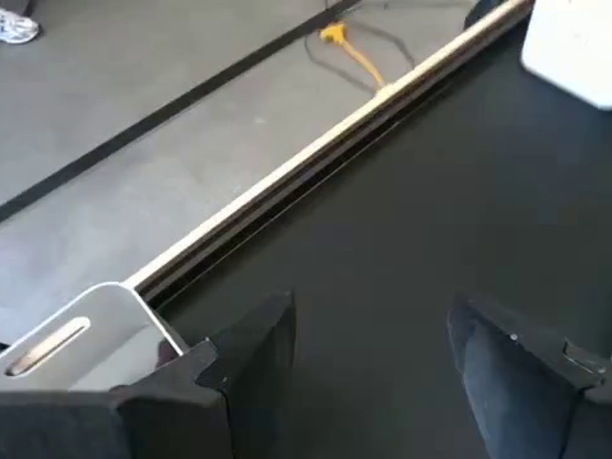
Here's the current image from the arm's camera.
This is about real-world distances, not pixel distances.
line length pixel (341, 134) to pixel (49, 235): 1.352m.
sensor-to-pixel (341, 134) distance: 0.409m.
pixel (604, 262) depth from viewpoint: 0.334m.
